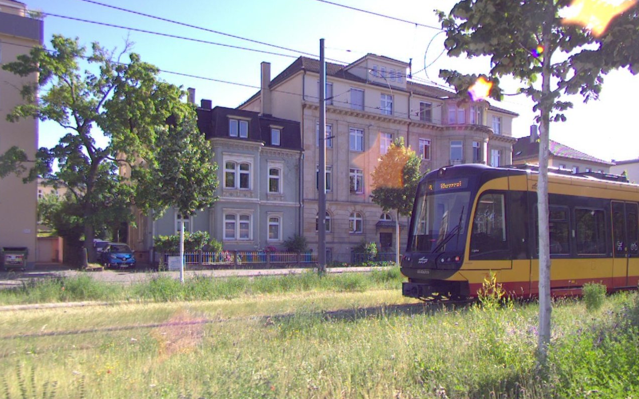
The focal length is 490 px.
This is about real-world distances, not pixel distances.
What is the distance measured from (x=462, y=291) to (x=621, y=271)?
21.0ft

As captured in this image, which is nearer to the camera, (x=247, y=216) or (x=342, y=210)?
(x=247, y=216)

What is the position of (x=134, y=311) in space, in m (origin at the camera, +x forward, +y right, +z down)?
(9.71, -3.72, 2.17)

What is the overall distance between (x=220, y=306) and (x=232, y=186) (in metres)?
27.9

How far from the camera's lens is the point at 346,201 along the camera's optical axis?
45.3m

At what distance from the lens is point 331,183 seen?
147ft

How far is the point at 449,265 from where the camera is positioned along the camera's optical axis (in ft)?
36.0

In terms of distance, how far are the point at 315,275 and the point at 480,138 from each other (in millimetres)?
39746

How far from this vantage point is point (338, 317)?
8.93 meters

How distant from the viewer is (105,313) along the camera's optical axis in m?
9.46

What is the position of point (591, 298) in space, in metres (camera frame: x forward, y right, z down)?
(11.11, 6.08, 2.13)

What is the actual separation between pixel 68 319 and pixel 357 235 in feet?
124

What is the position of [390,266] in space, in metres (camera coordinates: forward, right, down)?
(12.24, 1.75, 1.61)

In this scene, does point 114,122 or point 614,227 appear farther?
point 114,122

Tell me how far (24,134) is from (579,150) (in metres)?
65.7

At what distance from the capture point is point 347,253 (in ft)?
148

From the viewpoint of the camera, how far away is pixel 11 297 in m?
12.0

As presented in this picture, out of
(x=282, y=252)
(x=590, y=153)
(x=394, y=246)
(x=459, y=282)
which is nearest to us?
(x=459, y=282)

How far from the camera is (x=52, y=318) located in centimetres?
885

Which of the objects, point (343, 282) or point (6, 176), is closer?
point (343, 282)

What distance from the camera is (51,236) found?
1901 inches

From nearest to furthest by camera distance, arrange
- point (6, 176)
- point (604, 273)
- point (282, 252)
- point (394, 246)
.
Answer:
point (394, 246), point (604, 273), point (6, 176), point (282, 252)

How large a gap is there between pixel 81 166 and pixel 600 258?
98.5 feet
